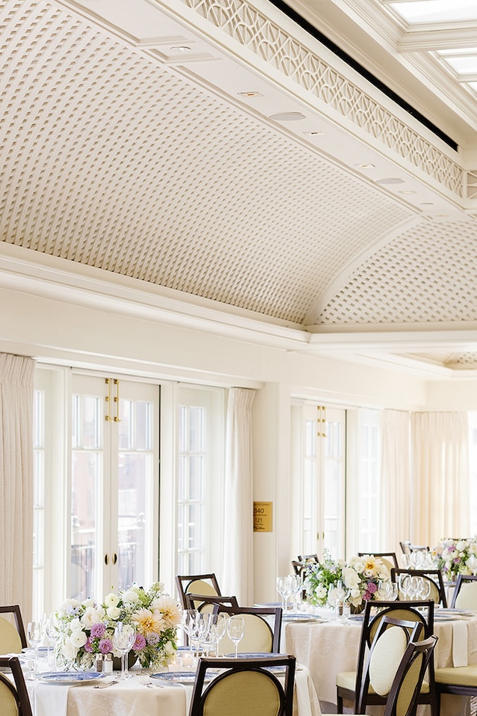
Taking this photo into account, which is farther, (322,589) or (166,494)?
(166,494)

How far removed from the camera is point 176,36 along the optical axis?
212 inches

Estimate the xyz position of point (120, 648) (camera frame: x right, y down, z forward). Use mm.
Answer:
(-541, 1332, 5519)

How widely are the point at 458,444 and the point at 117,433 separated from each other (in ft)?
26.2

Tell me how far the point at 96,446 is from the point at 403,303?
344cm

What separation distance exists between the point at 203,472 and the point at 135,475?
1264 mm

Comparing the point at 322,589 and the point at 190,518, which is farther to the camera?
the point at 190,518

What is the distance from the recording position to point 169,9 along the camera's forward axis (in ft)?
16.2

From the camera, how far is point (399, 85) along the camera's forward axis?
753 centimetres

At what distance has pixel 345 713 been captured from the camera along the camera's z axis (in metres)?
7.70

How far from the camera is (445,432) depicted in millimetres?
16455

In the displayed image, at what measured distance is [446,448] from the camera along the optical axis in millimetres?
16412

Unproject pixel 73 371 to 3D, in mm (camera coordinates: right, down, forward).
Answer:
(-1200, 99, 8849)

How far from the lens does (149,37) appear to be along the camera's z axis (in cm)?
543

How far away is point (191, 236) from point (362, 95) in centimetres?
237

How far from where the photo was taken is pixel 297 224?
32.6 feet

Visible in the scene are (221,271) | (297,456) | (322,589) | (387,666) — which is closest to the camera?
(387,666)

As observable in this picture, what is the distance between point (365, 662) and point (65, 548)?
2.55 meters

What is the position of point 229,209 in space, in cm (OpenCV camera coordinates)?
(-6, -111, 910)

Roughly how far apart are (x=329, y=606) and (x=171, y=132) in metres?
3.33

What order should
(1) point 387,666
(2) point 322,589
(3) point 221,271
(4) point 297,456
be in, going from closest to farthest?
(1) point 387,666, (2) point 322,589, (3) point 221,271, (4) point 297,456

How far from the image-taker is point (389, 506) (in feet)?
50.7

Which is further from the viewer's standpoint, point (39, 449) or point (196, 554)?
point (196, 554)
